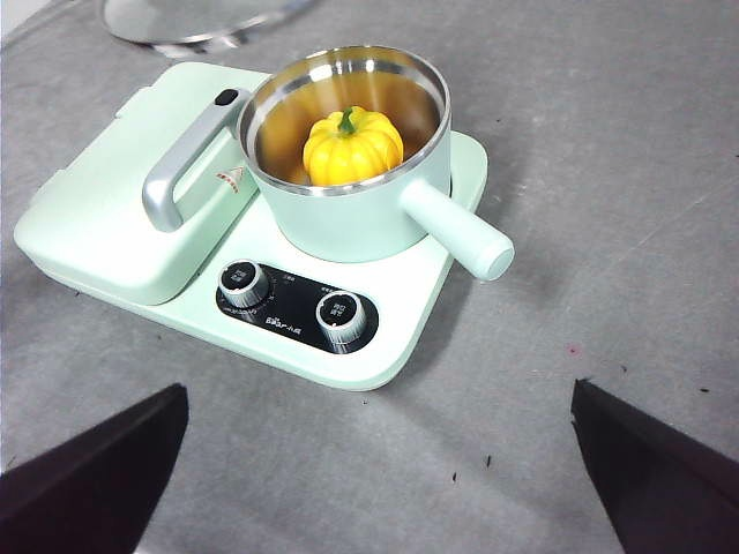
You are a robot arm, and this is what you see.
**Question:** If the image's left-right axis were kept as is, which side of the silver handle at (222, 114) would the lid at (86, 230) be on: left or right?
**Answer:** left

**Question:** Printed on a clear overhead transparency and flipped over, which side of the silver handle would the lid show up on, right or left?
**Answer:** right

